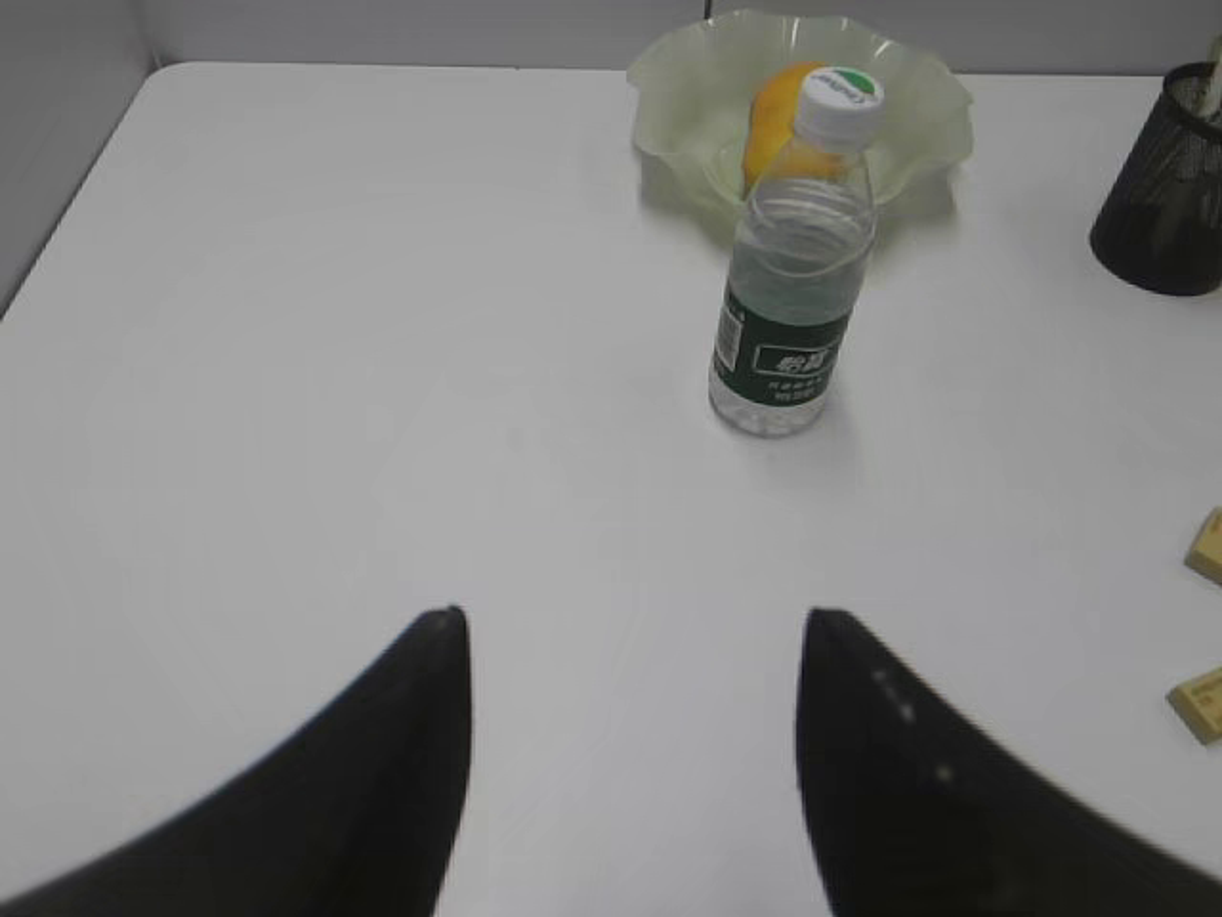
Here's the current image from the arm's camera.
(1) If the image is revealed gradually from the bottom up, which of the bottle at pixel (804, 237) or the yellow eraser at pixel (1194, 698) appears first?
Solution: the yellow eraser
(2) Counting pixel columns from the left edge, does the bottle at pixel (804, 237) sit in a higher-numbered column than the yellow eraser at pixel (1194, 698)?
Solution: no
(3) To crop the yellow eraser at pixel (1194, 698) out of the photo while keeping the bottle at pixel (804, 237), which edge should you trim from: top or bottom?
Solution: bottom
(4) Is the yellow eraser at pixel (1194, 698)'s pixel column index in the image lower than the bottle at pixel (804, 237)'s?
Solution: no
